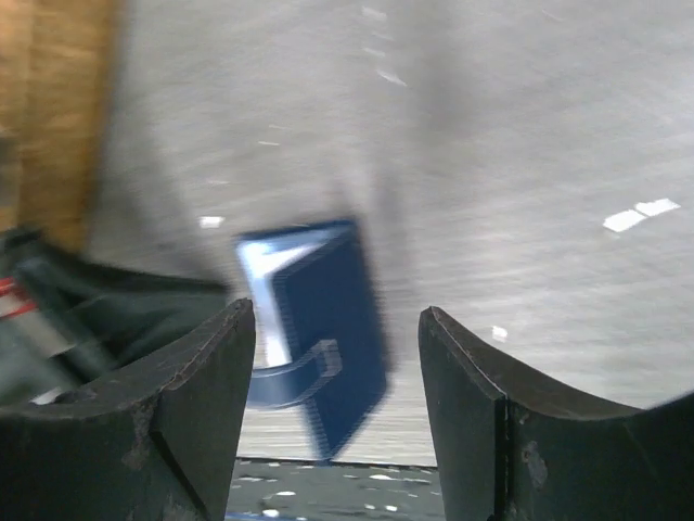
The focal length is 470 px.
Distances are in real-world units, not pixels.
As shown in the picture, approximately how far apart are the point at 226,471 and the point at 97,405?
0.181 feet

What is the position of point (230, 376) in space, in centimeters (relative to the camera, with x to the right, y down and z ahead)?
(-2.9, 2.9, 11.6)

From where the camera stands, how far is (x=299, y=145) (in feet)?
0.848

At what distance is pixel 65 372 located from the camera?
9.24 inches

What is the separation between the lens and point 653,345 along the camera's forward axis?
0.231 m

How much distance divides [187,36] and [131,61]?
4.4 centimetres

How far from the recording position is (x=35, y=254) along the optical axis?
0.720ft

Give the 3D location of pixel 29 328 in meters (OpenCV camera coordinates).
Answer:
(-0.151, 0.032, 0.220)

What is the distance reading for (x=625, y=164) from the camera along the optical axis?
206 mm

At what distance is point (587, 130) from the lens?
207 millimetres

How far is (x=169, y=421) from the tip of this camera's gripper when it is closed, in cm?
7.8

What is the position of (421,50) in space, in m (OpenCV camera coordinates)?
(0.035, -0.098, 0.219)

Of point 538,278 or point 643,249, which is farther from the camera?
point 538,278

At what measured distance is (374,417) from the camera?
313 mm

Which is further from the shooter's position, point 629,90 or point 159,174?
point 159,174

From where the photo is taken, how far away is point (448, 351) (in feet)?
0.352

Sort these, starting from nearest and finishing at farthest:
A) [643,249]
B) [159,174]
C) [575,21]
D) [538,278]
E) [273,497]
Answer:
[575,21]
[643,249]
[538,278]
[159,174]
[273,497]

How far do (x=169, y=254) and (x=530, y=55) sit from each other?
25.0cm

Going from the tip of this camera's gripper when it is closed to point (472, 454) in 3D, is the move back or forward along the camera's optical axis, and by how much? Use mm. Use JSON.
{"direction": "back", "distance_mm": 62}

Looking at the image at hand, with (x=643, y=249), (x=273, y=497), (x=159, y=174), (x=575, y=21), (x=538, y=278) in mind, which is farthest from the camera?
(x=273, y=497)

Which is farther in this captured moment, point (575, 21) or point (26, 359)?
point (26, 359)

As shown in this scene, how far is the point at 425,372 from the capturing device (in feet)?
0.441

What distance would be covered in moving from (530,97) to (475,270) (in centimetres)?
8.9

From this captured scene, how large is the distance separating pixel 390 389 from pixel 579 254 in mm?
140

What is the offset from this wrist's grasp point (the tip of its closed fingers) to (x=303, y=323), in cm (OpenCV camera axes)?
(-1.8, 1.3, 7.9)

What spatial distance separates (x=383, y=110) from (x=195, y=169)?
0.412 ft

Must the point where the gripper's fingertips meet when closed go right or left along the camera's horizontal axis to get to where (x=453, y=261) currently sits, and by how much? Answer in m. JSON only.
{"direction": "right", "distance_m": 0.061}
